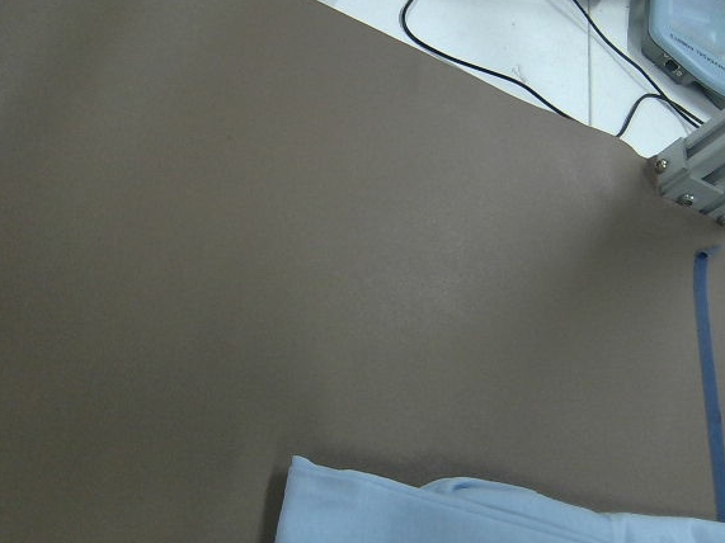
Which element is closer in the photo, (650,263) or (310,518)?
(310,518)

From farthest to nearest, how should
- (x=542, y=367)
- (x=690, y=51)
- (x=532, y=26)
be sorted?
(x=690, y=51), (x=532, y=26), (x=542, y=367)

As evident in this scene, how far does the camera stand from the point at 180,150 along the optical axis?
0.843 feet

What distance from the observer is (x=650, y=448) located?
0.28m

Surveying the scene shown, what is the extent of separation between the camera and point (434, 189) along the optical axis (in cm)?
30.1

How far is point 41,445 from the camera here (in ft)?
0.63

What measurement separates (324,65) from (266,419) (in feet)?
0.61

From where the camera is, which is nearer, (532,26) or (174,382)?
(174,382)

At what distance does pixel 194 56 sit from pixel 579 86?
1.365 feet

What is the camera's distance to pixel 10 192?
22.2cm

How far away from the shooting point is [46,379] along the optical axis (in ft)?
0.66

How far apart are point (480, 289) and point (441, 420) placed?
0.07 metres

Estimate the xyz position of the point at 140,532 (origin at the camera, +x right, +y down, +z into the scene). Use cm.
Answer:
(-7.1, 8.4, 19.1)

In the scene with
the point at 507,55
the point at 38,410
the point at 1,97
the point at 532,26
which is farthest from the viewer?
the point at 532,26

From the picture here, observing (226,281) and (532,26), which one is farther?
(532,26)

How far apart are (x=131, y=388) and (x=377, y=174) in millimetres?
151

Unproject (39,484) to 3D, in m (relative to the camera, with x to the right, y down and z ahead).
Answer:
(-0.101, 0.067, 0.187)

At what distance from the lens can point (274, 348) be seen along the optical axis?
234 mm

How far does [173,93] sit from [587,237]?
0.748 feet

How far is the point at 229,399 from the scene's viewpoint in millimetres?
220

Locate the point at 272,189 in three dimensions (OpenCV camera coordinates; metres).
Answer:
(-0.040, -0.037, 0.265)

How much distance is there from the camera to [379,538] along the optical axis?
21.7 cm

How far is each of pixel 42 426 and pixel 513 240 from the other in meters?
0.23
